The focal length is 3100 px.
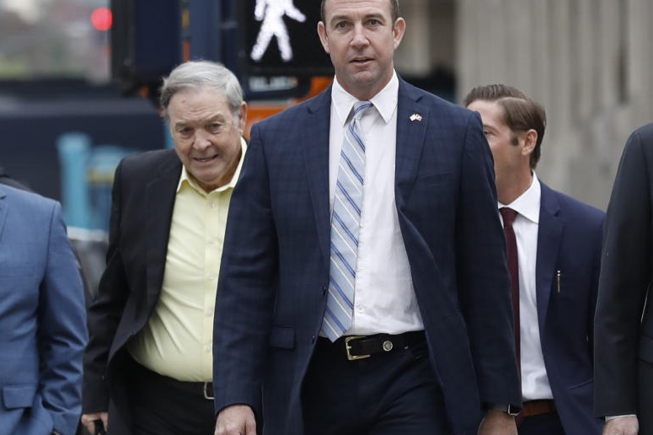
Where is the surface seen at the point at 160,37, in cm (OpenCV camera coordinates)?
(-95, -103, 1772)

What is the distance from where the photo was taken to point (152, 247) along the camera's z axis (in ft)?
39.7

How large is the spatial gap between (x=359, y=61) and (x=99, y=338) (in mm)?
3097

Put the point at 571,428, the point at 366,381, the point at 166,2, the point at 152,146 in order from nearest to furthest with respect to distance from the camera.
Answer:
the point at 366,381 < the point at 571,428 < the point at 166,2 < the point at 152,146

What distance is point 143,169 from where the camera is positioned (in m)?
12.6

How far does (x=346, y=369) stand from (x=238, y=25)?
827 centimetres

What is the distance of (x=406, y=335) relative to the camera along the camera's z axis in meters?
9.57

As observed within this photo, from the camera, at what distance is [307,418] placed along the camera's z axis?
31.8 feet

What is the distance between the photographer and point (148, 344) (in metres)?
12.1

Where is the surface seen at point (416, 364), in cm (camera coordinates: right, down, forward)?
(28, 46, 959)

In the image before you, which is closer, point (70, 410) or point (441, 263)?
point (441, 263)

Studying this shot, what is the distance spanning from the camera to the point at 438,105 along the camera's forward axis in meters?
9.99

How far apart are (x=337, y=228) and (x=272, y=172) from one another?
1.39ft

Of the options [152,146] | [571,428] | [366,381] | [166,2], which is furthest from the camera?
[152,146]

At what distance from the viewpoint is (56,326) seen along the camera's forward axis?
40.6 ft

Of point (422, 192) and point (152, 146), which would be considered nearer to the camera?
point (422, 192)

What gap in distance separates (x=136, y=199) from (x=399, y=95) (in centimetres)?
264

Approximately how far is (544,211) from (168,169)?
5.51 ft

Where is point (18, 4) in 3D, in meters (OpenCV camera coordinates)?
(-7.10, -4.90, 71.30)

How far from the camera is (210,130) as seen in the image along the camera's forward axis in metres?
12.2

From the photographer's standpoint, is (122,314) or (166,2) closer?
(122,314)

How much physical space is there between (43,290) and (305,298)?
9.99 ft

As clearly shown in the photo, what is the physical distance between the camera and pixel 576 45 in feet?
177
